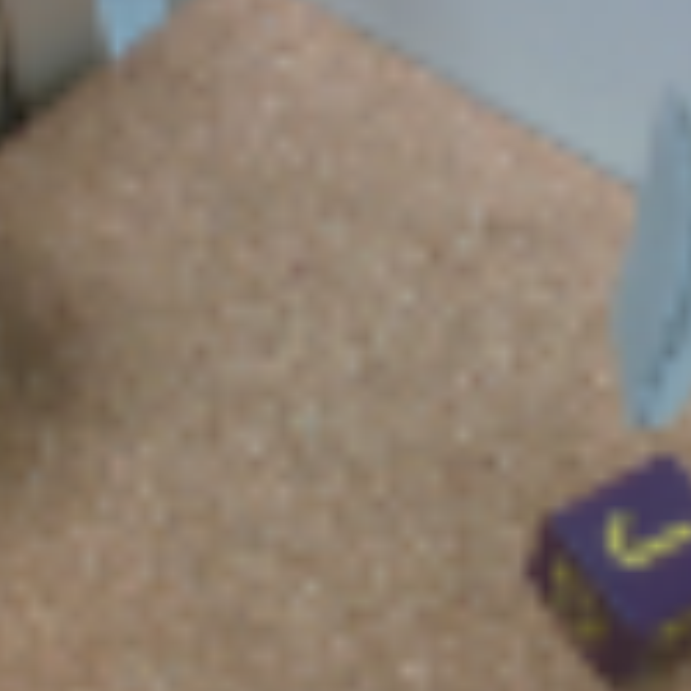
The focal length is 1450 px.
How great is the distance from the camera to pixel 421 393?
0.392 metres

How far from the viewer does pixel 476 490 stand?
37.5 centimetres

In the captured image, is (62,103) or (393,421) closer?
(393,421)

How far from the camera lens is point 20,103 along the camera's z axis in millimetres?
462

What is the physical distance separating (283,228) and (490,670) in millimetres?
145

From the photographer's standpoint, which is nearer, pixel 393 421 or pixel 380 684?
pixel 380 684

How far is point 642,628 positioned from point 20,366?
0.179 meters

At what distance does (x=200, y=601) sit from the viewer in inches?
14.00

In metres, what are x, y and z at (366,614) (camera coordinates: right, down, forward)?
(0.005, 0.066, 0.354)

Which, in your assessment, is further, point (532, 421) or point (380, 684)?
point (532, 421)

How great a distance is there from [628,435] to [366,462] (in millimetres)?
70

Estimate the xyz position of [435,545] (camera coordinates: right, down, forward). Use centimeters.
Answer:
(2.3, 5.1, 36.6)

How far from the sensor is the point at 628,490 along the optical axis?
0.336 m

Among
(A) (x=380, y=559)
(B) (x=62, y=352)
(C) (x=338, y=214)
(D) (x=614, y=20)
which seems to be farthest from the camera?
(D) (x=614, y=20)

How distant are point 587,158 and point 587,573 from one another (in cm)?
15.8

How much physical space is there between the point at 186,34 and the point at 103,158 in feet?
0.188

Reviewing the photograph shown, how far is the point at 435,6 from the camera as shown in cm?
47.2

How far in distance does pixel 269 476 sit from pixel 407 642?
57 millimetres

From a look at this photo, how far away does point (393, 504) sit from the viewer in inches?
14.66

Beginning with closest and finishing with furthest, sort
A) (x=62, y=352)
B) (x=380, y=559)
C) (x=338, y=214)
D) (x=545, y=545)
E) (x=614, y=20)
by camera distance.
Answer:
(x=545, y=545) < (x=380, y=559) < (x=62, y=352) < (x=338, y=214) < (x=614, y=20)

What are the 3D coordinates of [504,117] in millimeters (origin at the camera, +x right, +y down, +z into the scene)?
(49, -70, 449)

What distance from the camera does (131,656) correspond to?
34.7cm

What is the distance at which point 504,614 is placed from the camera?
1.165ft
